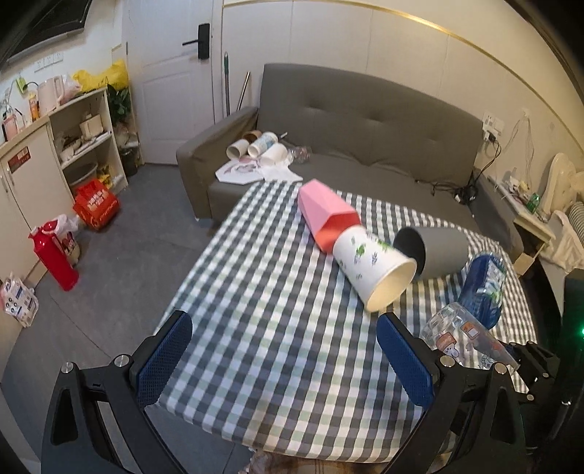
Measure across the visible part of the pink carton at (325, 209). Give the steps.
Actual span ≈ 5.6 cm
Endpoints: (308, 227), (339, 197)
Apparent span = √((339 - 308)² + (227 - 197)²) = 43 px
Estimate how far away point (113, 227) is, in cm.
105.1
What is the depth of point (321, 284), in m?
0.26
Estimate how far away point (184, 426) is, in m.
0.49
